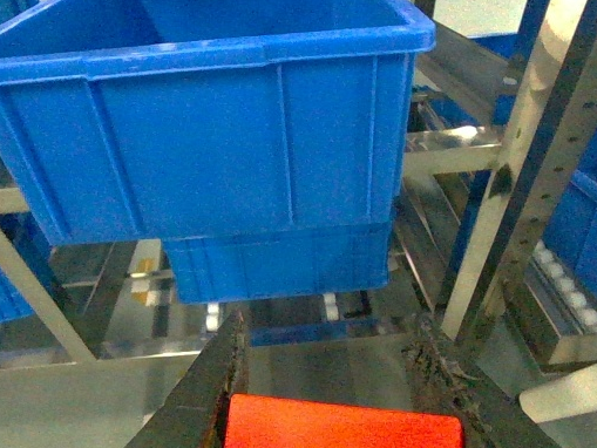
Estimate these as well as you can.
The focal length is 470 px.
(1) Depth reading at the surface at x=162, y=66? Answer in a sentence.
Solution: Its depth is about 30.8 centimetres.
(2) What margin of depth does the surface at x=528, y=113 have over the surface at x=161, y=74? Tell me briefly.
Solution: 22.7 centimetres farther.
(3) Tell me the distance from the viewpoint to the surface at x=529, y=0. Answer in a sentence.
Solution: The camera is 52.3 centimetres from the surface at x=529, y=0.
(4) The small red plastic cube @ x=344, y=446 and the surface at x=536, y=297: which one is nearer to the camera? Answer in a sentence.
Solution: The small red plastic cube @ x=344, y=446 is closer.
(5) How far off is the surface at x=107, y=266 from whoever took this picture? Tell me briefly.
Solution: Close to 96.9 centimetres.
